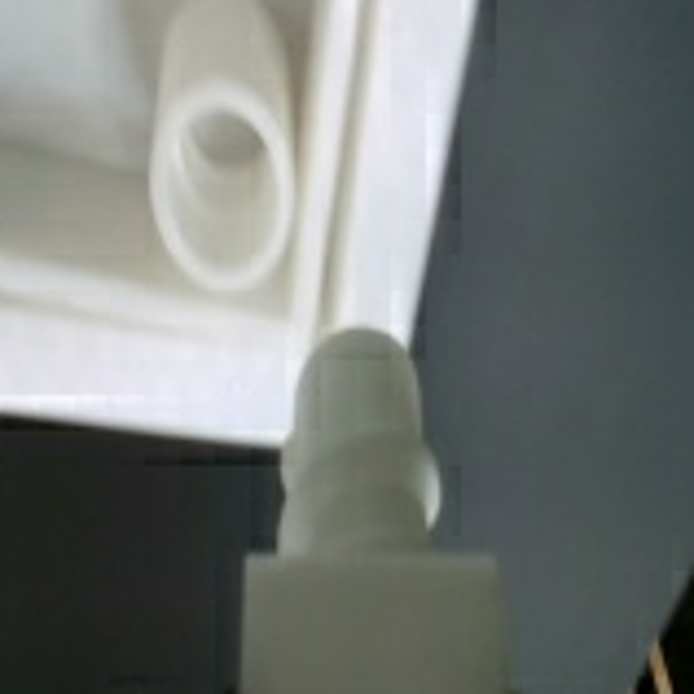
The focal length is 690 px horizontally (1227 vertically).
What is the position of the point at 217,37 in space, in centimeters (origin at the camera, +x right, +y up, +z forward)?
(-3.0, 4.0, 15.9)

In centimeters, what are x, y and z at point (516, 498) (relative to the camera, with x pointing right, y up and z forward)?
(6.3, -3.2, 25.8)

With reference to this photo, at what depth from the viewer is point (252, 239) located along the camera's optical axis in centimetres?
17.1

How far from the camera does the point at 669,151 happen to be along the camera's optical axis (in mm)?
206

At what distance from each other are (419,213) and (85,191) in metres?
0.086

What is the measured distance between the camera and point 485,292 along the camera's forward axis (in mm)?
219

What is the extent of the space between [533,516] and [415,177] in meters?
0.127

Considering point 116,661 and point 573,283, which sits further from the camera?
point 116,661

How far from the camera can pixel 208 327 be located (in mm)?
175

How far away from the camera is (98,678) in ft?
0.902

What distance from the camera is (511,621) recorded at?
0.942 ft

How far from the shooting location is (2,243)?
16.3 cm

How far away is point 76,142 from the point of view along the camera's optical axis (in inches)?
7.11

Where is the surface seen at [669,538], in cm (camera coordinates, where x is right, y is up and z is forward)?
(12.7, -4.2, 27.6)

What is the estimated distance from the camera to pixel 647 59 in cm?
19.4

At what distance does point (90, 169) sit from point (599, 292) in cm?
15.5

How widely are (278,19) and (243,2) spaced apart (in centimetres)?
1.0

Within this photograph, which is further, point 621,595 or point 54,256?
point 621,595

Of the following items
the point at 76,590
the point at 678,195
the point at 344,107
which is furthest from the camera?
the point at 76,590

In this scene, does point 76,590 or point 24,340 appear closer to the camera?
point 24,340

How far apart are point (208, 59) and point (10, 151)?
0.200ft

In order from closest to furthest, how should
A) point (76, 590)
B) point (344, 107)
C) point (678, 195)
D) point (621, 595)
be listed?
point (344, 107) < point (678, 195) < point (76, 590) < point (621, 595)
